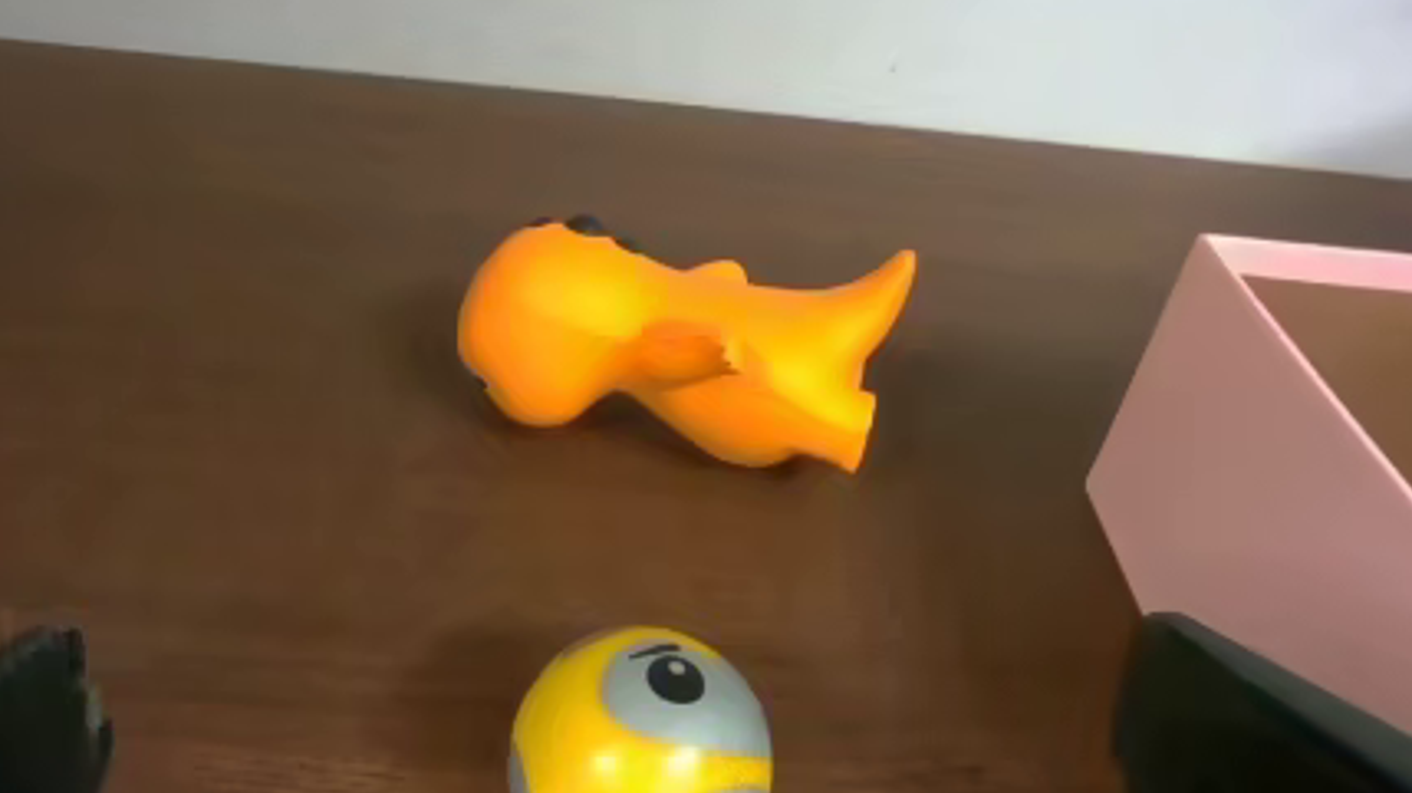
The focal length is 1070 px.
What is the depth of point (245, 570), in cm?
30.6
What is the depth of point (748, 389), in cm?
32.4
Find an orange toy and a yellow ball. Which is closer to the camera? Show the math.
Orange toy: pixel (735, 357), depth: about 32.1 cm
Yellow ball: pixel (640, 728), depth: about 21.9 cm
Comparison: 21.9 < 32.1
Closer to the camera: yellow ball
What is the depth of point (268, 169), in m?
0.511
